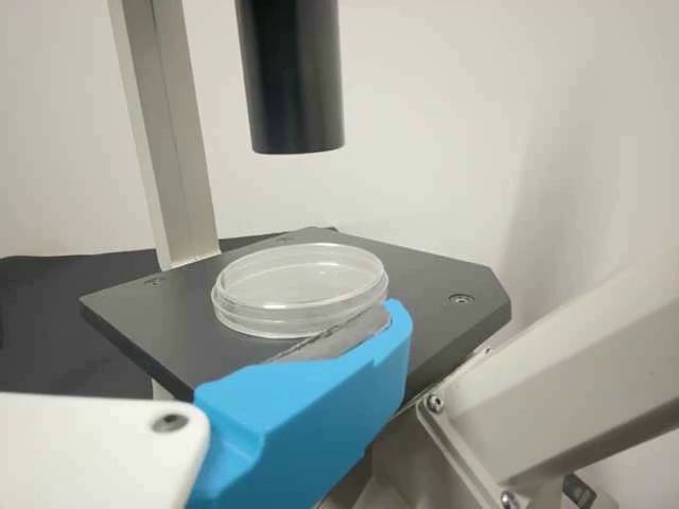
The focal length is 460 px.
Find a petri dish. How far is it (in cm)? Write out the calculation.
Pixel: (267, 306)
Edges: (212, 299), (388, 281)
Span in pixels = √((388 - 212)² + (299 - 281)²) = 177 px
Actual span ≈ 8.7 cm
Distance = focal length · actual span / span in pixels = 460 · 8.7 / 177 = 22.6 cm
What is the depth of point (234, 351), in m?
0.20
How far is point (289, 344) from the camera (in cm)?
19.8
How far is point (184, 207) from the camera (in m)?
0.32
